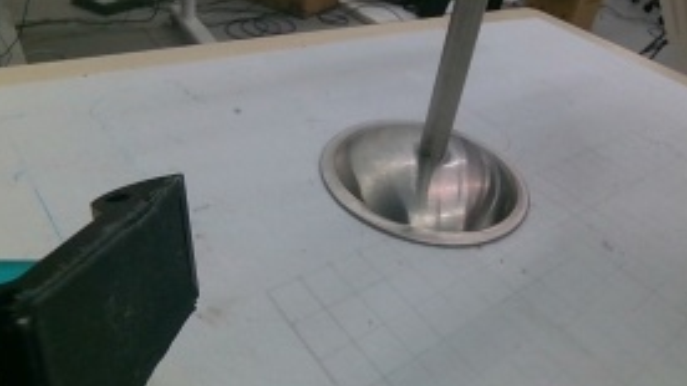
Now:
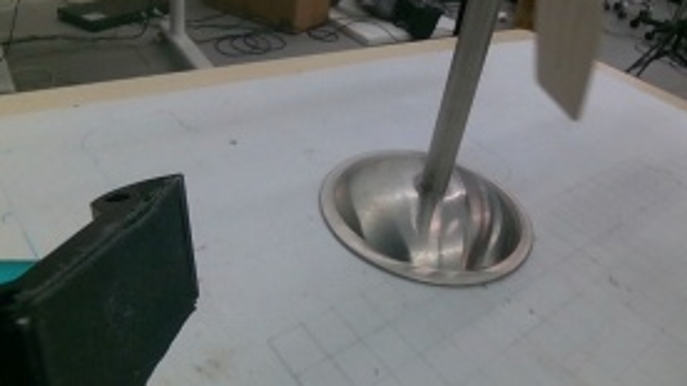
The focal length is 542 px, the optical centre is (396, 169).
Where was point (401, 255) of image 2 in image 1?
[400, 217]
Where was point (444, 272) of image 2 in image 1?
[440, 234]
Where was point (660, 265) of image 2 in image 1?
[655, 231]
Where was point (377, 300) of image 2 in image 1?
[373, 257]
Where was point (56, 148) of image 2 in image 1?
[66, 113]
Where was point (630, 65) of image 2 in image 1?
[643, 49]
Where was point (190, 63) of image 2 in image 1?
[198, 42]
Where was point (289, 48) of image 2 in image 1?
[299, 31]
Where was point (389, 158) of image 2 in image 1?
[390, 126]
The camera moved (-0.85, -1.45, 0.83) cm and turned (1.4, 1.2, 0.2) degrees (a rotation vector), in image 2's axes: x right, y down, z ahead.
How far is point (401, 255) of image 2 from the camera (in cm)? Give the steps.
In image 1: (400, 217)
Lens distortion: small
With the camera's turn undone = (400, 217) rotated by (-1.4, -1.2, -0.2) degrees = (389, 230)
Shift in y = 230 - 255 = -25 px
Pixels from centre = 230 - 169 = 61 px
Depth = (focal length * move down - pixels from centre * move ahead) / shift = (542 * (-1.45) - 61 * 0.83) / (-25) = (-785.9 - 50.63) / (-25) = -836.53 / (-25) = 33.5 cm
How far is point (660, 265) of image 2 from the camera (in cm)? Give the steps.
In image 1: (655, 231)
Lens distortion: small
With the camera's turn undone = (655, 231) rotated by (-1.4, -1.2, -0.2) degrees = (642, 243)
Shift in y = 243 - 265 = -22 px
Pixels from centre = 243 - 169 = 74 px
Depth = (focal length * move down - pixels from centre * move ahead) / shift = (542 * (-1.45) - 74 * 0.83) / (-22) = (-785.9 - 61.42) / (-22) = -847.32 / (-22) = 38.5 cm
